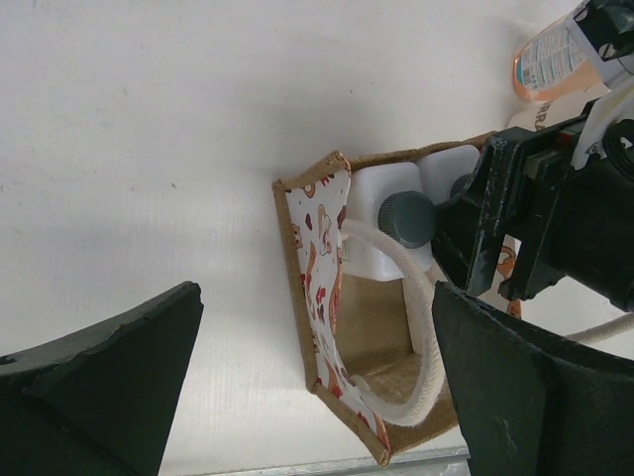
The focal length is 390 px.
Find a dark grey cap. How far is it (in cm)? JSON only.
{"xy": [406, 213], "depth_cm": 23.3}
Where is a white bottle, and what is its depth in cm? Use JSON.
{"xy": [386, 195], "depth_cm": 24.6}
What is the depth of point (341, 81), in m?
0.410
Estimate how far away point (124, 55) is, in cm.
34.3
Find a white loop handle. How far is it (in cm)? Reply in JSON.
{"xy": [410, 414], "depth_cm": 17.2}
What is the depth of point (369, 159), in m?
0.253
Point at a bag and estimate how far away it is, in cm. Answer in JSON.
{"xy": [353, 326], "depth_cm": 41.6}
